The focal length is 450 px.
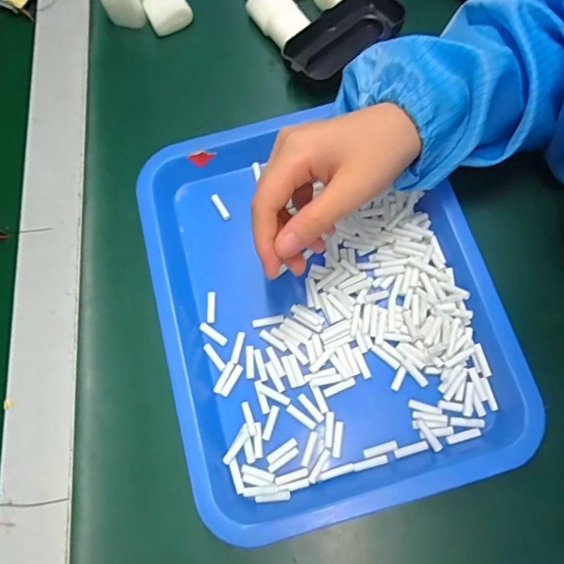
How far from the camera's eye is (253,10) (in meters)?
0.411

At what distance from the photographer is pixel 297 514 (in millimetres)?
276

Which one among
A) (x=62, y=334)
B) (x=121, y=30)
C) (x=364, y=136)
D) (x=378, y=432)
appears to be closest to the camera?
(x=364, y=136)

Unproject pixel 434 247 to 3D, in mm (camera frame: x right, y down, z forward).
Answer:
(112, -25, 328)

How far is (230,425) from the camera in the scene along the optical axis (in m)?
0.312

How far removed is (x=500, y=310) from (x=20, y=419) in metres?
0.340

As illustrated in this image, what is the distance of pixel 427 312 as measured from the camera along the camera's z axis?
1.045 feet

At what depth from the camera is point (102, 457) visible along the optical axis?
0.320 meters

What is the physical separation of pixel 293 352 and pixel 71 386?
158 millimetres

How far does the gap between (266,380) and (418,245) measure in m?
0.147

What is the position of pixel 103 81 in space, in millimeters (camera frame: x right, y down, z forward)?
(-157, -178, 410)

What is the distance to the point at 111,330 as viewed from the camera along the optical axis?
1.138ft

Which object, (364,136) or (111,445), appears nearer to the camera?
(364,136)

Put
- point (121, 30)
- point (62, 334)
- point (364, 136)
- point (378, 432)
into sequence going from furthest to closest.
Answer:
point (121, 30), point (62, 334), point (378, 432), point (364, 136)

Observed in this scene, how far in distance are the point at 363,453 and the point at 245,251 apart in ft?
0.552

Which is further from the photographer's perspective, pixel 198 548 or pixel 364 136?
pixel 198 548

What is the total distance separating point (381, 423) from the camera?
1.003ft

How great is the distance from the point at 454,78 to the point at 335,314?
0.569ft

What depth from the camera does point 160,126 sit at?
0.407 metres

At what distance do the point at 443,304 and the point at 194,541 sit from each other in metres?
0.236

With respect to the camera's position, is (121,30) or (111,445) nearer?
(111,445)

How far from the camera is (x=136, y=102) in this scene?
0.409 m

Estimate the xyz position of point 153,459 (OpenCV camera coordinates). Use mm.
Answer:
(-91, 127, 330)
